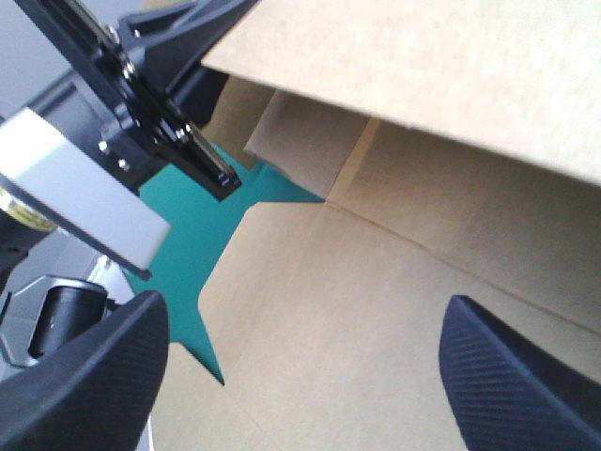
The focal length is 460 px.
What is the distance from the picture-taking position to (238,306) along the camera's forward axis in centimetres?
43.6

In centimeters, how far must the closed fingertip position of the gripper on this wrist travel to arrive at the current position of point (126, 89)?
18.3

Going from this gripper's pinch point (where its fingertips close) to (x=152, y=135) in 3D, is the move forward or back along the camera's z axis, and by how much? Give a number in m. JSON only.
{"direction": "forward", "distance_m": 0.140}

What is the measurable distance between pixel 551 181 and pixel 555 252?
0.047m

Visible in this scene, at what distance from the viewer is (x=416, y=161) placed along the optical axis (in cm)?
36.9

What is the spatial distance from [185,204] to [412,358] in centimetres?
33.1

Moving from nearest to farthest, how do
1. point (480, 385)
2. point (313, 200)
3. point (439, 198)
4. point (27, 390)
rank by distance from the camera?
point (27, 390), point (480, 385), point (439, 198), point (313, 200)

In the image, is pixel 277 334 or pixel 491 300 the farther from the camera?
pixel 277 334

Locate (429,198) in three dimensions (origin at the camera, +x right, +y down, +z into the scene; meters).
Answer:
(0.098, -0.004, 0.349)

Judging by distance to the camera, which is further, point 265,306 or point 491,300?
point 265,306

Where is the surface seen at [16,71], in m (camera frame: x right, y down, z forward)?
(-0.391, -0.182, 0.648)

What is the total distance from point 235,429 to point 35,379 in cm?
34.8

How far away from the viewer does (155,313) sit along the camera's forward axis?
111 mm

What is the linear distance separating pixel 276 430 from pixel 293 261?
135 millimetres

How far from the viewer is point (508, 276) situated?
296 mm

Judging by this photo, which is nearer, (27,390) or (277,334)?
(27,390)

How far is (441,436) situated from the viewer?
0.944 ft

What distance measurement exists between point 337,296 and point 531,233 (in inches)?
5.85

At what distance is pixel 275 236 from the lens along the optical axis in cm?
43.8

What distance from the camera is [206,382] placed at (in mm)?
427

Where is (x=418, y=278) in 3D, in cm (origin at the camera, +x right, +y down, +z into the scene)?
(8.6, 5.4, 33.3)

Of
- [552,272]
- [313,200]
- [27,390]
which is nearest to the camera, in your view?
[27,390]

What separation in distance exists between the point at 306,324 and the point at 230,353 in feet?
0.287

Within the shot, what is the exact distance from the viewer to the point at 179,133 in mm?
276

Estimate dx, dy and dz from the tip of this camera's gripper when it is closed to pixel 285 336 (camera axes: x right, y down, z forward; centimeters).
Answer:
(-1.2, 7.9, 26.7)

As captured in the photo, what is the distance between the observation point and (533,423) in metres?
0.078

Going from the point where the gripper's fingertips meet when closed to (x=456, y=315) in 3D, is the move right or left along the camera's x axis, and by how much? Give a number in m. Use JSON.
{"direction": "right", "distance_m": 0.036}
